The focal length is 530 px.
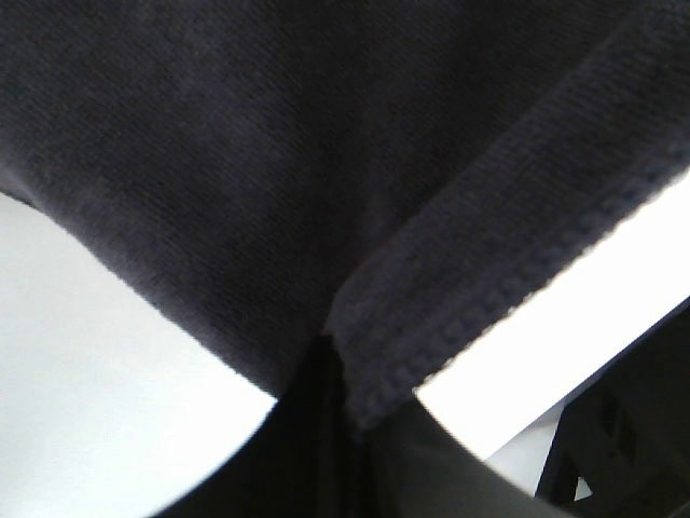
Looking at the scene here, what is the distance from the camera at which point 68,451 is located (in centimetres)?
19.5

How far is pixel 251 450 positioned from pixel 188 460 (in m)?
0.154

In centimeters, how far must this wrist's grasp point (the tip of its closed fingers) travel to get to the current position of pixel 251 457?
5.0

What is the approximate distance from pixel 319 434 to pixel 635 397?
463 mm

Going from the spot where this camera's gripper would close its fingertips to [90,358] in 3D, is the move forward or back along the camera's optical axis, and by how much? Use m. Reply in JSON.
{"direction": "forward", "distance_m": 0.057}

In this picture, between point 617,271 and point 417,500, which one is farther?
point 617,271

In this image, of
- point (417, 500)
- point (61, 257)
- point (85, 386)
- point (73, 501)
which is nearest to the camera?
point (417, 500)

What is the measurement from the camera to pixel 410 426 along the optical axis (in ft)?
0.264

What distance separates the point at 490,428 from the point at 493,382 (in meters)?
0.028

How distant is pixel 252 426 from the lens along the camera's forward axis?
20.8 centimetres

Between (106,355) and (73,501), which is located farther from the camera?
(73,501)

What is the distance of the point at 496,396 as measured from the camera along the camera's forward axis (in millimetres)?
229

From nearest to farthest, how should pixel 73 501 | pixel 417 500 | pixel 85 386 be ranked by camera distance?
pixel 417 500, pixel 85 386, pixel 73 501

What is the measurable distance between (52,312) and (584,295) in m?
0.191

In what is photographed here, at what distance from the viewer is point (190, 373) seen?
189 millimetres

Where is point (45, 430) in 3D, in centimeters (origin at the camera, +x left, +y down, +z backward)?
(10.4, 6.8, -18.8)

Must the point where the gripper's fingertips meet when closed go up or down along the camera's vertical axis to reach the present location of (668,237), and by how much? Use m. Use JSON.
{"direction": "up", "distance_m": 0.031}

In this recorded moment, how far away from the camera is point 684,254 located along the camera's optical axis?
0.698 ft

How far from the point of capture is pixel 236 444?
210 mm

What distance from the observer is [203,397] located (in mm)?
195

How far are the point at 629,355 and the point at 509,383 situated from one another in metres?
0.302

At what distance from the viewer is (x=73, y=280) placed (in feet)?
0.536

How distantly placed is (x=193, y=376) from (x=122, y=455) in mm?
45

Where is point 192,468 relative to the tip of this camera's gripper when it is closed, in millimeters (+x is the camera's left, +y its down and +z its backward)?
(59, 60, -91)

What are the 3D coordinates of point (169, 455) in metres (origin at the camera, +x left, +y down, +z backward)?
(0.066, 0.084, -0.206)

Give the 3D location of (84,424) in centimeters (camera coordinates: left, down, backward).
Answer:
(9.1, 6.7, -19.0)

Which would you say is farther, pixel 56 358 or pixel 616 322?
pixel 616 322
